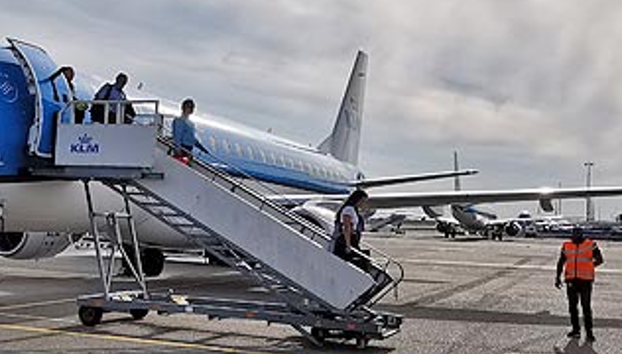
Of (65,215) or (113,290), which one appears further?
(113,290)

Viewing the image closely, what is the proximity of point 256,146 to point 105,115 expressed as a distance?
9.45 meters

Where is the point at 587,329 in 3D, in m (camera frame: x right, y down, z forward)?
(4.22, 2.34, 11.05)

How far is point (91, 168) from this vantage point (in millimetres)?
10788

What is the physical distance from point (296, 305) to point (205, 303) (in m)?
1.40

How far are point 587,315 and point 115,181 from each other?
24.4ft

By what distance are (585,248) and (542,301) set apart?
534 cm

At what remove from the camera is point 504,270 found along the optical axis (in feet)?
89.8

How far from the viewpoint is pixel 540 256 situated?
1579 inches

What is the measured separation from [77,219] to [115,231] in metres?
2.04

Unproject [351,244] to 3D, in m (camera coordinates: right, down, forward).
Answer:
(0.61, 1.04, 10.92)

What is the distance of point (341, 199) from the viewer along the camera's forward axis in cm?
2436

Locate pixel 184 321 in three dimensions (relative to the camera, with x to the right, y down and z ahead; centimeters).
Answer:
(-209, 239, 1184)

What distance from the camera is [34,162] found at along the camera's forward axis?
1136 cm

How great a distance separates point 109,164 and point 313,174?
14.4 meters

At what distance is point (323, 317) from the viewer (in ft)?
31.9

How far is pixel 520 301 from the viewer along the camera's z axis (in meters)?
16.5

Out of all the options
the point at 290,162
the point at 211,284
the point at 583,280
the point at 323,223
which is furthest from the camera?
the point at 290,162

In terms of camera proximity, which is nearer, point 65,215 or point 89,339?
point 89,339

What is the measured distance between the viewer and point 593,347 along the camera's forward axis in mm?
10373

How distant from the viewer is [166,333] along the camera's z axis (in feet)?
34.4

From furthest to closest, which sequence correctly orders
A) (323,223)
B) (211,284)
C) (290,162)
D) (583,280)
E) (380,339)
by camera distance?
(290,162)
(211,284)
(323,223)
(583,280)
(380,339)
